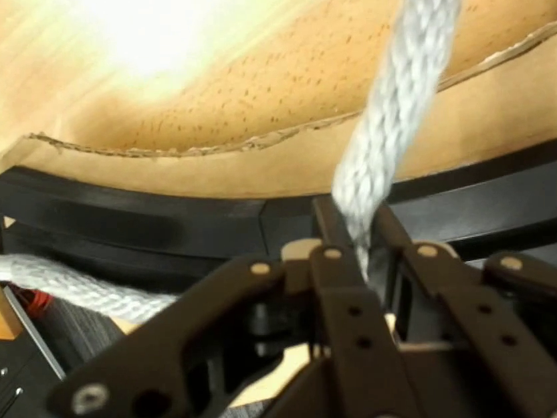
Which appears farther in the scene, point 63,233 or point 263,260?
point 63,233

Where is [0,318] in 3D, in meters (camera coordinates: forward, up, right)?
(0.709, -0.158, -0.402)

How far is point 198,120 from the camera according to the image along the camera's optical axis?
30.2 centimetres

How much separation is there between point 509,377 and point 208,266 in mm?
207

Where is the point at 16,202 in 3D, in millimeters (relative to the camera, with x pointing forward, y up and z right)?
(284, 3, -151)

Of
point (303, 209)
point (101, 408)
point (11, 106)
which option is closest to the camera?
point (101, 408)

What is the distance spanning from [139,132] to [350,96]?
13.7 cm

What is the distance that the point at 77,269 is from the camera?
0.294 metres

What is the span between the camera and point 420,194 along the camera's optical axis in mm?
217

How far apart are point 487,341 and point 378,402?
0.028 meters

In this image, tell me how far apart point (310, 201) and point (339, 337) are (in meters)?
0.157

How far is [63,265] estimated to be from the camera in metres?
0.292

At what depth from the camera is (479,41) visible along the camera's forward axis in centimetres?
24.2

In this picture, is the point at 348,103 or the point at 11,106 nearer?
the point at 348,103

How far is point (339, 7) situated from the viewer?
0.250 metres

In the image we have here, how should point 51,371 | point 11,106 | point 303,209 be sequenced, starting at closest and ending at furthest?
point 303,209
point 11,106
point 51,371

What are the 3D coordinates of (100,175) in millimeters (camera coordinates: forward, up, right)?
(279, 19, -101)

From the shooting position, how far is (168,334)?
9.5 centimetres

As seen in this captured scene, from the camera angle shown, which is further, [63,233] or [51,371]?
[51,371]

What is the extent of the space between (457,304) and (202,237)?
0.584 ft

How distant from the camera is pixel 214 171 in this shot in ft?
0.848

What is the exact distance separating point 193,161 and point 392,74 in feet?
0.459

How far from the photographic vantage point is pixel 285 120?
0.288 m
